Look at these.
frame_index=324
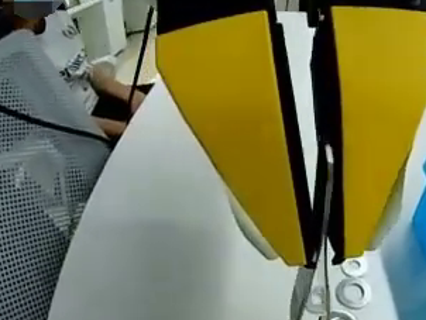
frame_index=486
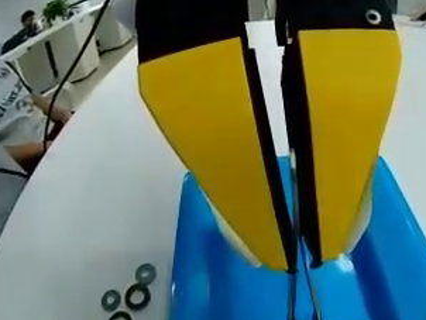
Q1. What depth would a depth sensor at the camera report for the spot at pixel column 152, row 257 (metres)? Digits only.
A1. 0.202

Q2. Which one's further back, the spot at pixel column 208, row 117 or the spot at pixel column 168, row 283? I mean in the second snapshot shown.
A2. spot at pixel column 168, row 283

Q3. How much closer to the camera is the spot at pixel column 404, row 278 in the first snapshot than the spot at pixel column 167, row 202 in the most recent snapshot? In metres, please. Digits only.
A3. 0.110

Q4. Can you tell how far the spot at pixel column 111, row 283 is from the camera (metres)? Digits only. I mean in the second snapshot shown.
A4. 0.191

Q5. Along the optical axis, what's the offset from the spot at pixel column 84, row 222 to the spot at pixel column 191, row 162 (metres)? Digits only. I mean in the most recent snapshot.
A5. -0.189

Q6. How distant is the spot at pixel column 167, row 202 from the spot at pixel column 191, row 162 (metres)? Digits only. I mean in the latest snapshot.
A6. 0.192

